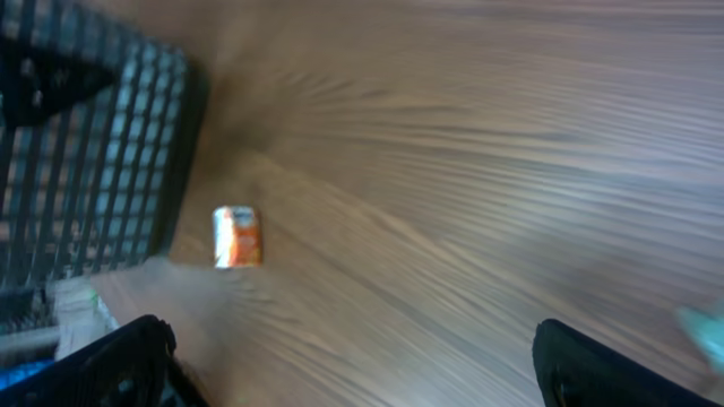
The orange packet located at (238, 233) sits 44.7 cm from the camera.
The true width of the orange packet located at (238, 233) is 5.3 cm.
